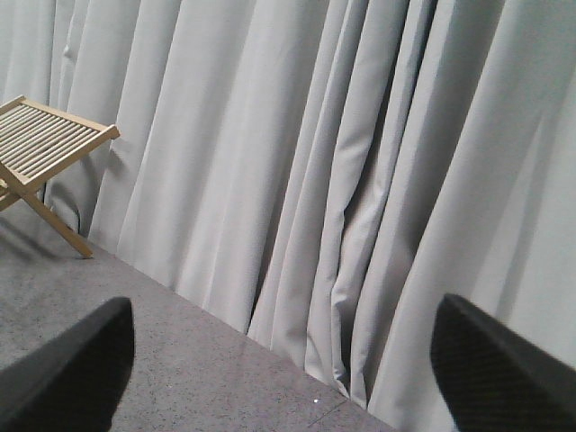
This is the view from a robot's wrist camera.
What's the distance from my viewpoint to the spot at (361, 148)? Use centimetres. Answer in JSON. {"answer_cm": 61.6}
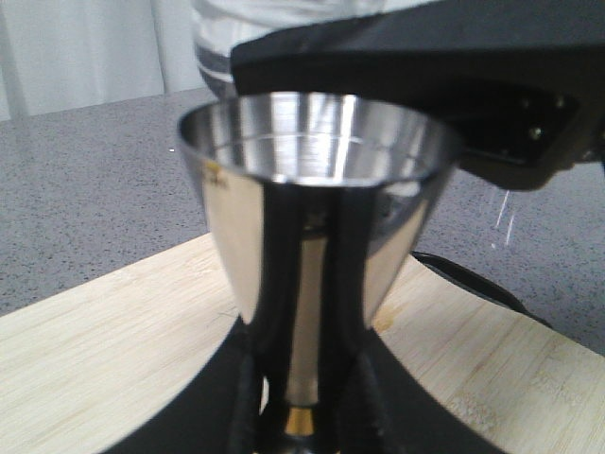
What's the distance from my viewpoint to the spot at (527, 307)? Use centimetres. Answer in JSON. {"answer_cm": 30.4}
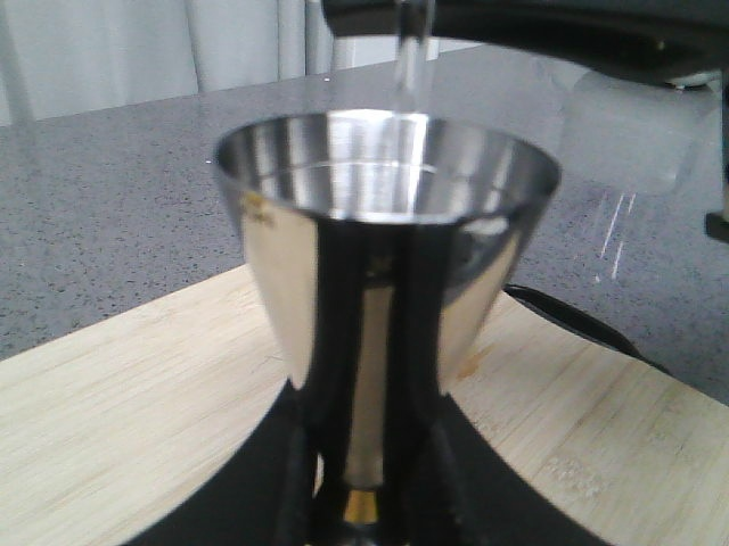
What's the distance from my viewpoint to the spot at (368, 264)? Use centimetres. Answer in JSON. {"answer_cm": 6.4}
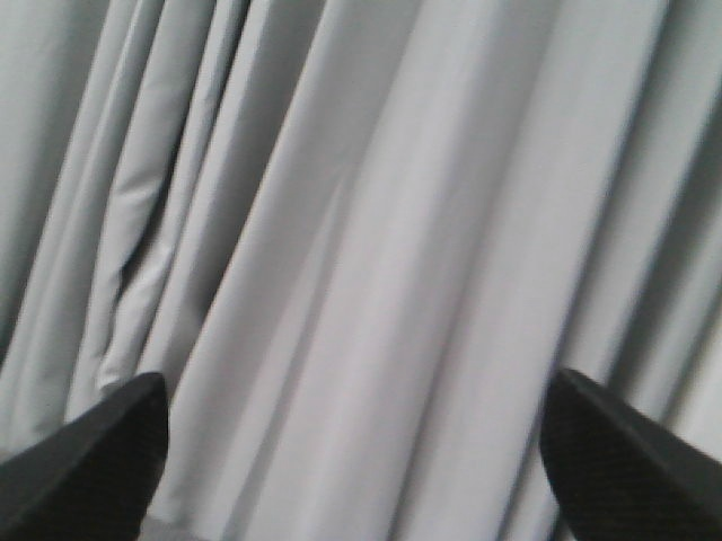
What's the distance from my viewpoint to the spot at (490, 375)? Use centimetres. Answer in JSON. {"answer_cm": 60.6}
